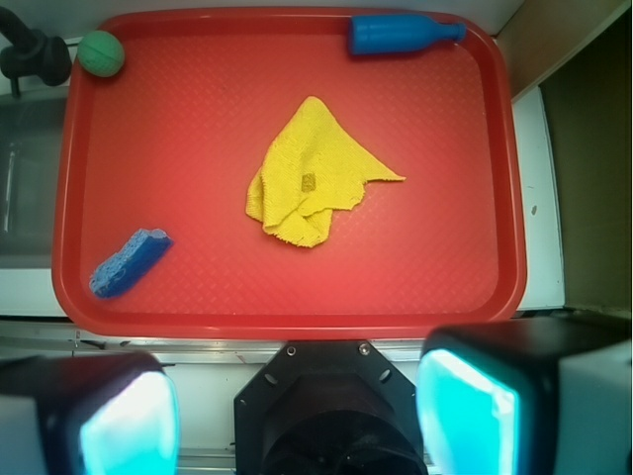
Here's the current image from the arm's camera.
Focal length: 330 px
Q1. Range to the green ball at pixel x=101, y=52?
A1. It's 29 centimeters away.

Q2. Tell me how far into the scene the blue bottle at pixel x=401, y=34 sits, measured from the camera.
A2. 29 centimeters.

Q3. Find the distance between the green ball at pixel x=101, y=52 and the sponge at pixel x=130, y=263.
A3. ~20 centimeters

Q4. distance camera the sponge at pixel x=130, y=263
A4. Looks like 27 centimeters.

